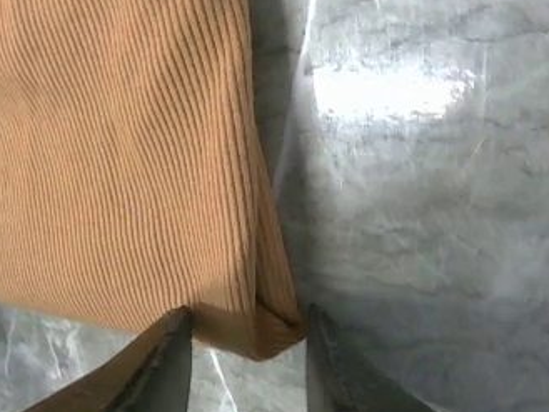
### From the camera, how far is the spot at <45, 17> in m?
0.136 metres

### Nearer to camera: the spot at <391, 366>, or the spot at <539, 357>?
The spot at <539, 357>

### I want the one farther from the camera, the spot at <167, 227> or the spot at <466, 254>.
The spot at <167, 227>

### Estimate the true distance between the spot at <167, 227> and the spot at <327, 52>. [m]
0.052 metres

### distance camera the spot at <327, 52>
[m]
0.122 metres

